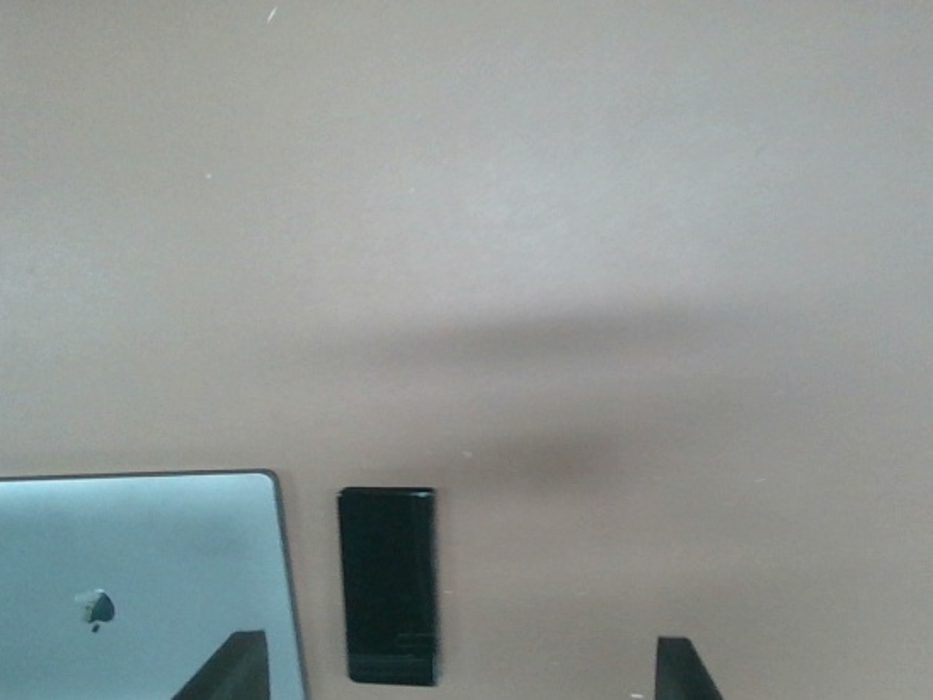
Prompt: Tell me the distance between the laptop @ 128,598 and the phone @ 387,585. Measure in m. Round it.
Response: 0.21 metres.

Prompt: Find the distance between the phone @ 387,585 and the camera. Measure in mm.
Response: 496 millimetres.

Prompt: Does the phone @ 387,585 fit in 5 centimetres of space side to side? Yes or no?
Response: No.

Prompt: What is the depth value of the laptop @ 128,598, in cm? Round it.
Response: 51 centimetres.

